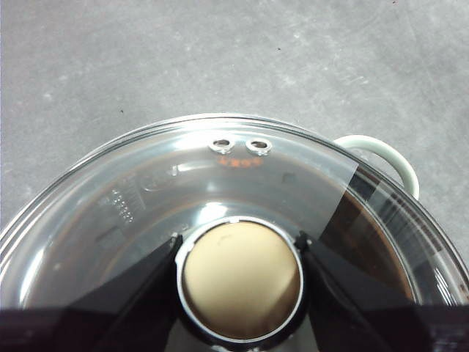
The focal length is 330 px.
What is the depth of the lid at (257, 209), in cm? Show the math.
Real span ≈ 21.1 cm
Edges: (21, 212), (422, 208)
Span in the image = sqrt((422 - 21)^2 + (212 - 208)^2) = 401 px
Depth = focal length * real span / span in the image = 330 * 21.1 / 401 = 17.4 cm
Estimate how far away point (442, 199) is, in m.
0.362
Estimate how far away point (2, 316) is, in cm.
5.7
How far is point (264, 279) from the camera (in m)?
0.106
